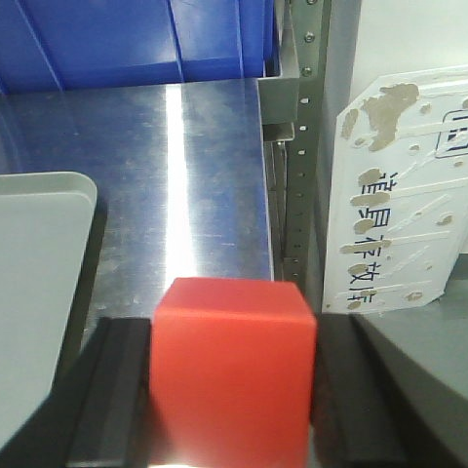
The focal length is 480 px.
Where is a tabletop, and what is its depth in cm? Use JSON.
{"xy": [179, 185], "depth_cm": 41.1}
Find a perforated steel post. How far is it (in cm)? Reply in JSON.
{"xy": [305, 146], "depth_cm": 75.5}
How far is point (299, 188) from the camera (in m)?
0.819
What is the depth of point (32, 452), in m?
0.069
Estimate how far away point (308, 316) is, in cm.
9.4
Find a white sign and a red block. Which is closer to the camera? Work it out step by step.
White sign: at (413, 185), depth ~ 89.4 cm
Red block: at (231, 376), depth ~ 9.3 cm
Depths: 9.3 < 89.4
Closer to the camera: red block
